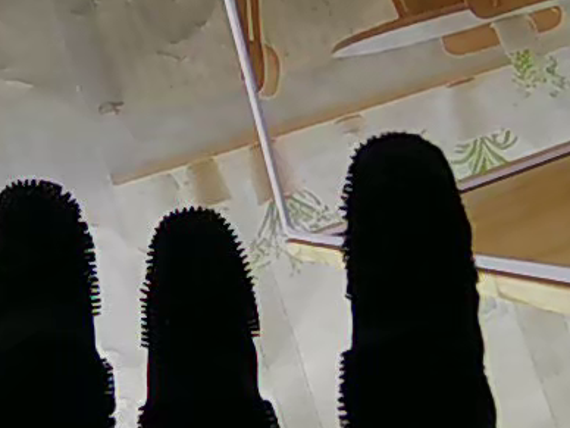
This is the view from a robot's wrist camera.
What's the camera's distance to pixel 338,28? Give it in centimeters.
Looks like 72.8 cm.
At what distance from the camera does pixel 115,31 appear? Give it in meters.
The camera is 0.659 m from pixel 115,31.
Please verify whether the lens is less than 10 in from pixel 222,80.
No
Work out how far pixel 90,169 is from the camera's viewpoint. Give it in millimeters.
Looks like 643 mm.
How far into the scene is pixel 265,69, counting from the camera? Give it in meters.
It's about 0.698 m away.
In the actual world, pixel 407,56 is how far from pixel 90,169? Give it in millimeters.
Just about 314 mm.
